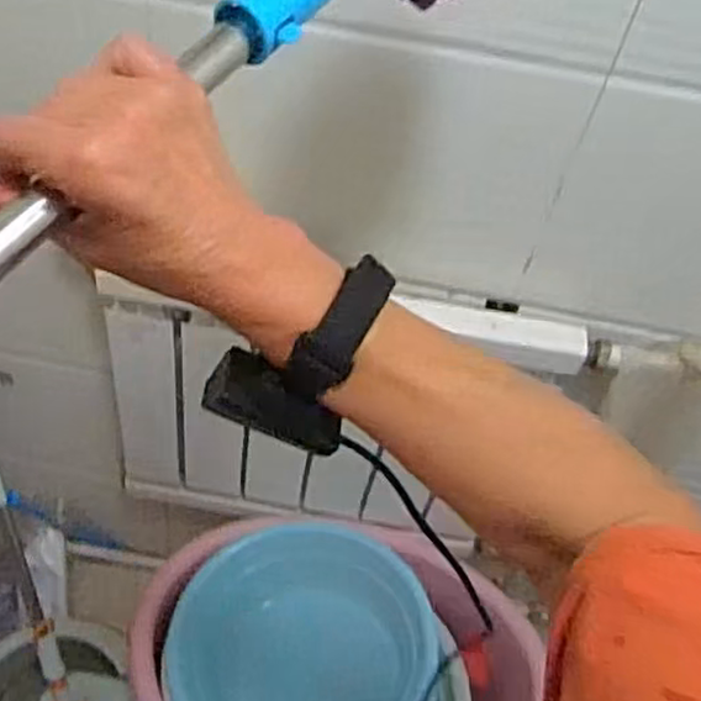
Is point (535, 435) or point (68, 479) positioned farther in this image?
point (68, 479)

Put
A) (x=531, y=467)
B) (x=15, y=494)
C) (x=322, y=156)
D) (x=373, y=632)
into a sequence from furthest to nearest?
(x=15, y=494) → (x=373, y=632) → (x=322, y=156) → (x=531, y=467)

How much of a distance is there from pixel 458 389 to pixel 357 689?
34.27 inches

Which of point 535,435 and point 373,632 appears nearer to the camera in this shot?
point 535,435

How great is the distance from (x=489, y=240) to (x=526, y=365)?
154 millimetres

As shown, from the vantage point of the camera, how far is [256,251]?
37.2 centimetres

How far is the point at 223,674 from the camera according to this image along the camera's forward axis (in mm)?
1137

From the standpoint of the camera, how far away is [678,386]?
1.05 metres

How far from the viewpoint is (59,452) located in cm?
154.6

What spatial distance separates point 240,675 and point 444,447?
2.879 ft

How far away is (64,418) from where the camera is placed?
5.076 feet

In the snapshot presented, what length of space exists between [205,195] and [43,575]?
4.340ft

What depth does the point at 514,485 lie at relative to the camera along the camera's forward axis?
388 mm

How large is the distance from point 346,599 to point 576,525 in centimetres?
83.8

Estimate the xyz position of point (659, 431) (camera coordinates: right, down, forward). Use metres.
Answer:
(0.376, 0.103, 1.072)

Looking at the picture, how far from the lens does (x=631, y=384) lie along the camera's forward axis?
1045mm

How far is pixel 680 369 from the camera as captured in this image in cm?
104.1

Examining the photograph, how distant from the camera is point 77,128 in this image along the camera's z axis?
33.0 centimetres

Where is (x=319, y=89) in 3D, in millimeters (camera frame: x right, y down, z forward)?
(-36, -272, 910)

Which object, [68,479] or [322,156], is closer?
[322,156]

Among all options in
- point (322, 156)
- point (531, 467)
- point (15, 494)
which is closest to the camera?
point (531, 467)

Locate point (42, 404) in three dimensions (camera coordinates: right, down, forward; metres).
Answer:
(-0.576, 0.101, 1.518)

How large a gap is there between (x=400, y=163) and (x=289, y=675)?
700mm
